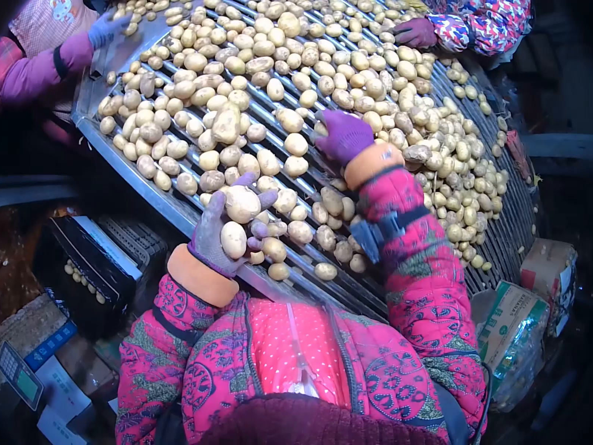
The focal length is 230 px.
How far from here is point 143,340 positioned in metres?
0.243

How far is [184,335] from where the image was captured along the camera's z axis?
10.91 inches

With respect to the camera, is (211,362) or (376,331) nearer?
(211,362)

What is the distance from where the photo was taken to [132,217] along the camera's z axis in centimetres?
97.2

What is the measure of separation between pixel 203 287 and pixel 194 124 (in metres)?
0.296

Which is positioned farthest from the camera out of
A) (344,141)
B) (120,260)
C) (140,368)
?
(120,260)

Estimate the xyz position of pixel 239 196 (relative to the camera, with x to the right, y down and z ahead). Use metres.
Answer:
(-0.073, -0.033, 0.284)

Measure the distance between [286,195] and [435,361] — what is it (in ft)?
1.140

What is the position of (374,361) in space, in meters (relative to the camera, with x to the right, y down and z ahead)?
(0.075, 0.132, 0.178)

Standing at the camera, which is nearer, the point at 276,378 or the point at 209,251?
the point at 276,378

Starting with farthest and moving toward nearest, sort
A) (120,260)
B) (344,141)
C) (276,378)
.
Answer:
(120,260) → (344,141) → (276,378)

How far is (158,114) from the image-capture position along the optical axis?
13.64 inches

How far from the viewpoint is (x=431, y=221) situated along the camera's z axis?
0.277 m

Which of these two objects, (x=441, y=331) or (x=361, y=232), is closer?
(x=441, y=331)

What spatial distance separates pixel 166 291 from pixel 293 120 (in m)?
0.359

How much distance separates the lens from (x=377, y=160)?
0.969ft

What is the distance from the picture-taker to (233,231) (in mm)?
288

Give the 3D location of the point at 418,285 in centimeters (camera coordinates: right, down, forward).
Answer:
(15.8, 8.1, 25.8)

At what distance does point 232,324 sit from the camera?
27.4cm

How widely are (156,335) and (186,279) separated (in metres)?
0.101

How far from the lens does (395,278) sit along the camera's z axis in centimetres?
30.9

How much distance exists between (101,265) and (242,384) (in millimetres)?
714

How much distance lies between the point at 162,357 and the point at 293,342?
199mm
